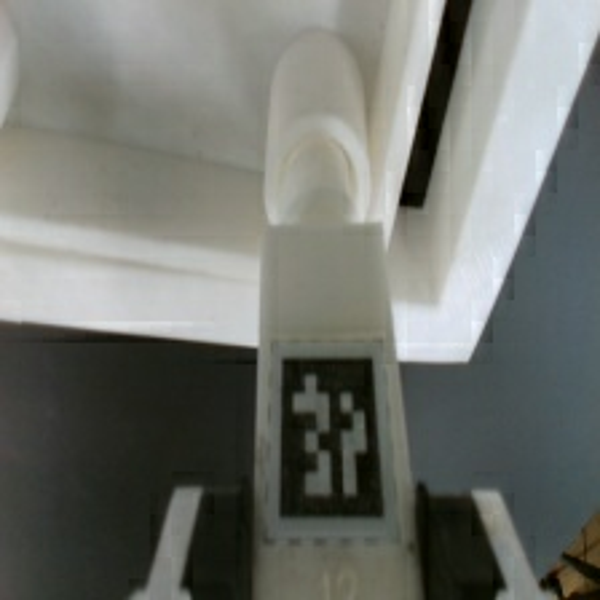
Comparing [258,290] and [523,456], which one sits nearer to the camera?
[258,290]

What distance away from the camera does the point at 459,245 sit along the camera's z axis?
14.1 cm

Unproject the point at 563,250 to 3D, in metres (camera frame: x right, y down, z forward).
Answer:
(0.113, -0.011, 0.185)

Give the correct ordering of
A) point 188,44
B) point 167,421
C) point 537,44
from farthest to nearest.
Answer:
point 167,421, point 188,44, point 537,44

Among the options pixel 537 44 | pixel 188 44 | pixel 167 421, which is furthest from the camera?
pixel 167 421

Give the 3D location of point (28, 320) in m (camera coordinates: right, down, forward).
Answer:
(-0.101, 0.005, 0.155)

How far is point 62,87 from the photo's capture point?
5.72 inches

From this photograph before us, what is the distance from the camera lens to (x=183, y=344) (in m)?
0.212

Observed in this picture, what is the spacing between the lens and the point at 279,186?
0.101 meters

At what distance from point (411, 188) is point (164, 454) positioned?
0.568ft

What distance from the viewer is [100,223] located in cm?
14.1

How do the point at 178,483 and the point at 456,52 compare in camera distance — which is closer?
the point at 456,52

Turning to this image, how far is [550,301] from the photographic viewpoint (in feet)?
0.655

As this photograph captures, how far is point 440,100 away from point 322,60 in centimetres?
4.9

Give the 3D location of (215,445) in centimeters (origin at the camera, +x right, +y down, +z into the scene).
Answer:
(-5.3, 5.1, 25.3)

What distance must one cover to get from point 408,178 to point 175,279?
9.2 cm

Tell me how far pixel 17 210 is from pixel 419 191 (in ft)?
0.471

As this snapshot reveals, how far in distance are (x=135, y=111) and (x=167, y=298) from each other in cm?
3.9

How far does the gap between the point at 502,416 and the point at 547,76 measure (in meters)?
0.153

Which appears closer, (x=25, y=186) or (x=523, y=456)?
(x=25, y=186)

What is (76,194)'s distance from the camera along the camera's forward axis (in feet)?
0.472

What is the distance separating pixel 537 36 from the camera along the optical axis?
0.358 feet

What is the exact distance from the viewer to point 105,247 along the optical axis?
0.467 ft
